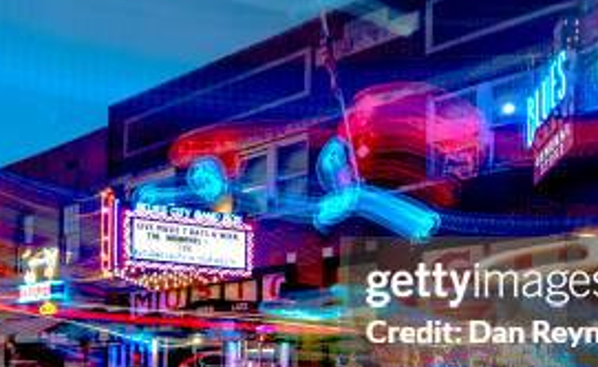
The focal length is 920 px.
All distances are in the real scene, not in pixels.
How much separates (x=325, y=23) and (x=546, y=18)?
6.75m

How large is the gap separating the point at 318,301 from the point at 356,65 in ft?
19.9

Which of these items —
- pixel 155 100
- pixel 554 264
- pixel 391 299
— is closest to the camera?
pixel 554 264

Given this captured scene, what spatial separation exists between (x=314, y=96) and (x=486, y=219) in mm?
7066

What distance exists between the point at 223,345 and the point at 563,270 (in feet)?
38.4

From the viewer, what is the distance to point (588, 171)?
16.7 m

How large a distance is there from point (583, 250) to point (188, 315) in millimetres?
11595

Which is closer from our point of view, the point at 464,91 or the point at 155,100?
the point at 464,91

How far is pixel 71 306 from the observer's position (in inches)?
1139

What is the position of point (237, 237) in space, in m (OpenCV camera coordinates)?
(-1.64, 1.41, 24.15)

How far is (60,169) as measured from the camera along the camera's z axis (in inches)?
1455

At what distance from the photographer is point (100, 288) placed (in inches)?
1198

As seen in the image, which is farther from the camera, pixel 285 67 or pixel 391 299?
pixel 285 67

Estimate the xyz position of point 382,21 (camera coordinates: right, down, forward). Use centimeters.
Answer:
(206, -404, 2313)

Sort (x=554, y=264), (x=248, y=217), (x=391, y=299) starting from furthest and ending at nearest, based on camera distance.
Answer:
(x=248, y=217) → (x=391, y=299) → (x=554, y=264)

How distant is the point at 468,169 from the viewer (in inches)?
802

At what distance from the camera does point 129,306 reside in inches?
1145

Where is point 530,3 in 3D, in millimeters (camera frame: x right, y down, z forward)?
(4813, -3770, 19728)

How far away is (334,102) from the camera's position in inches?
953

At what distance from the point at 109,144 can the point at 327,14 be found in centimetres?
1221

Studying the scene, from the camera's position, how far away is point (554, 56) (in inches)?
640

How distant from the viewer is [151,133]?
3167cm

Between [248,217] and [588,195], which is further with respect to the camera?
[248,217]
